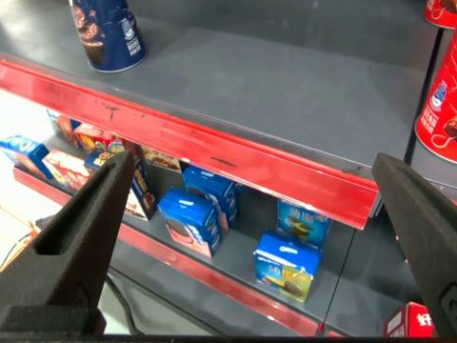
[INFO] sensor-to-blue can distance: 29.8 cm
[INFO] distance camera to the cracker box at [188, 211]: 57.0 cm
[INFO] the cracker box at [188, 211] physical width: 13.7 cm
